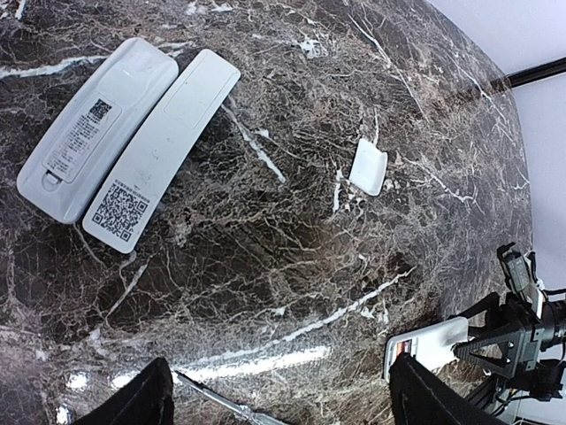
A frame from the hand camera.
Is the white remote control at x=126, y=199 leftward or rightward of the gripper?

left

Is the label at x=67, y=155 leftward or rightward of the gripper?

left

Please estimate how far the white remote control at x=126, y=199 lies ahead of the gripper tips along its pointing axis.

0.089 m

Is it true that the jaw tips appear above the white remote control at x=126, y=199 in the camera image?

no

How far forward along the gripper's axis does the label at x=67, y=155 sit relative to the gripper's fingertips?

0.083 m

